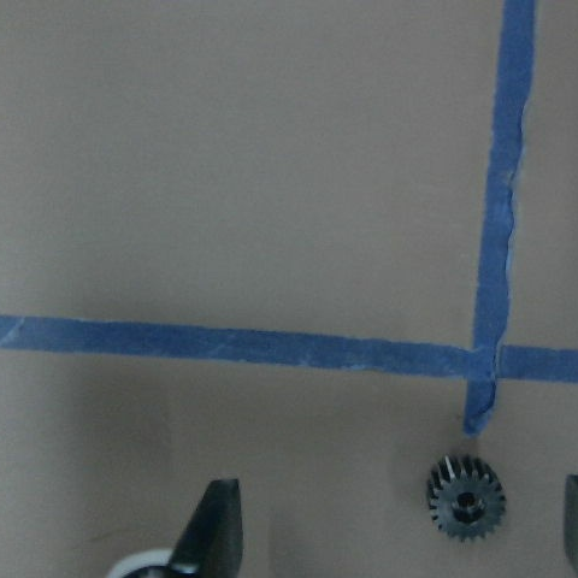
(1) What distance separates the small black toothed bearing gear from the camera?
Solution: Around 0.170 m.
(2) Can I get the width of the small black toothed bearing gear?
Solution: Close to 0.023 m.
